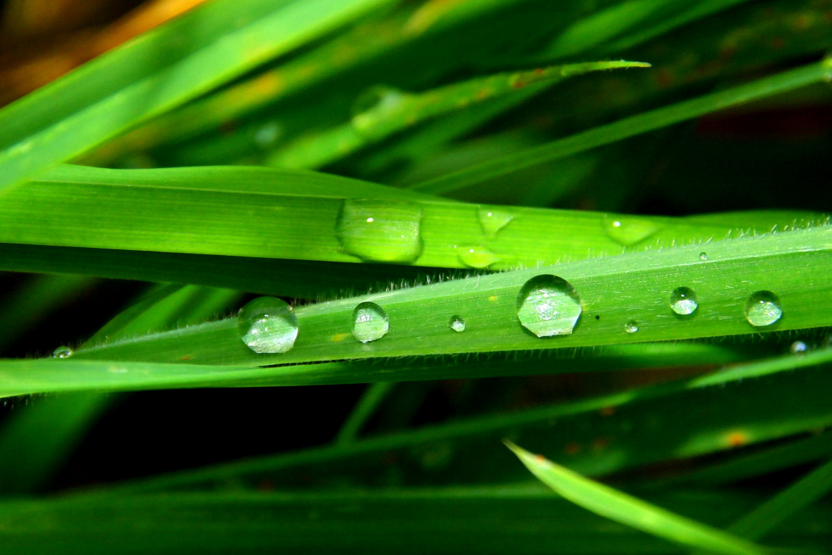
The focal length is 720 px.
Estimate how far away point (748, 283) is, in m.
0.034
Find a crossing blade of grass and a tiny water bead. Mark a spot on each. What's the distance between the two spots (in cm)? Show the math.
Crossing blade of grass: at (320, 218), depth ≈ 3.7 cm
Tiny water bead: at (380, 229), depth ≈ 3.7 cm
Difference in the image plane ≈ 0.3 cm
Depth difference = 3.7 − 3.7 = 0.0 cm
Straight-line distance = √(difference in the image plane² + depth difference²) = √(0.3² + 0.0²) = 0.3 cm
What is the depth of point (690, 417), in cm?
5.0
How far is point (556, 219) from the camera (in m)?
0.040
